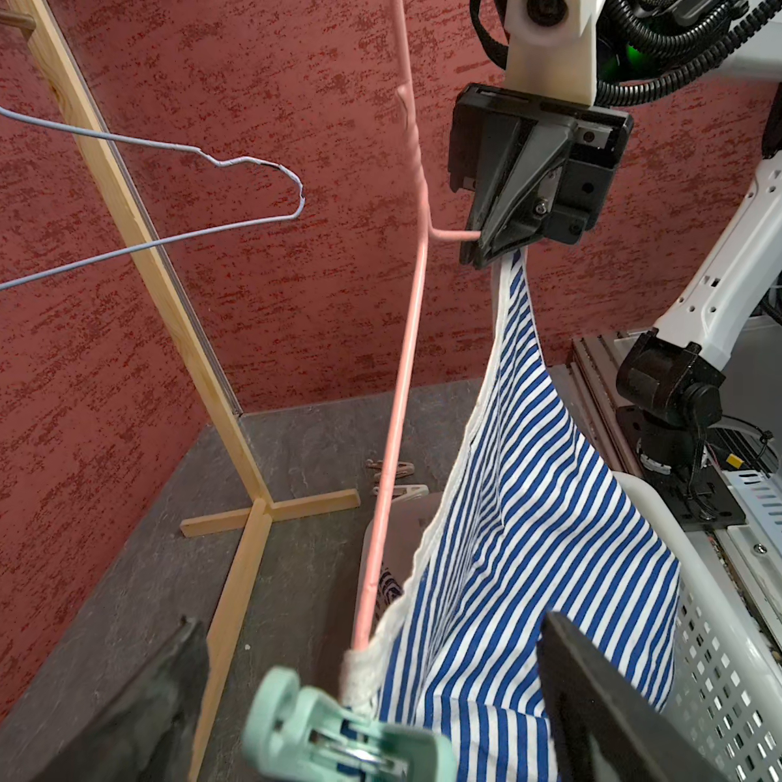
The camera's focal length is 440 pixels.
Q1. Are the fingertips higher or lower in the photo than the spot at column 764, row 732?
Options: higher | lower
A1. higher

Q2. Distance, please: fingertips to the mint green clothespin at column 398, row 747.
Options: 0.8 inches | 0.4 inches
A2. 0.8 inches

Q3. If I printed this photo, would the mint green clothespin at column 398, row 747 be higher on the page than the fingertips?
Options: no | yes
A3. no

